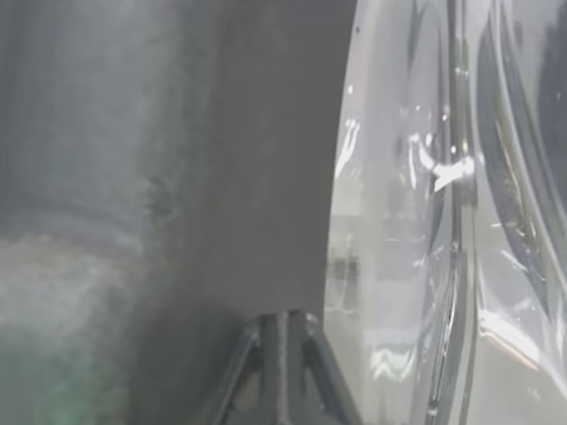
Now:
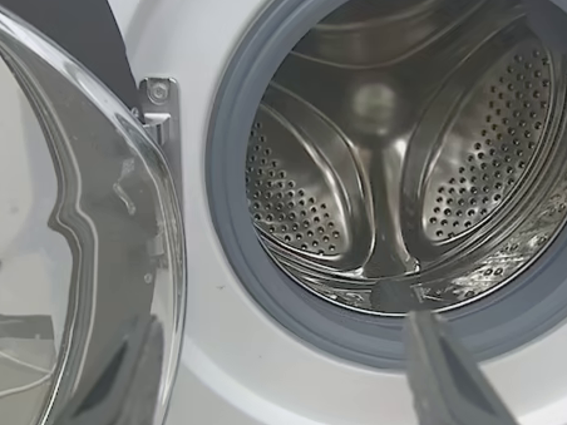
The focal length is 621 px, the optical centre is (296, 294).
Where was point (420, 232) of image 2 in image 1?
out of view
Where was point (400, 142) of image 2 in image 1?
out of view
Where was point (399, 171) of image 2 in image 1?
out of view
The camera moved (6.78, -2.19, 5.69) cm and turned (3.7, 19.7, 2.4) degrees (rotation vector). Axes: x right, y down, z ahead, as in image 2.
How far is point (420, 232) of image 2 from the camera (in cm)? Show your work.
Same point in image 1: out of view, so can't triangulate
Estimated depth ~ 84.5 cm
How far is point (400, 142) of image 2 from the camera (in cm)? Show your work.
Same point in image 1: out of view, so can't triangulate
Estimated depth ~ 82.6 cm
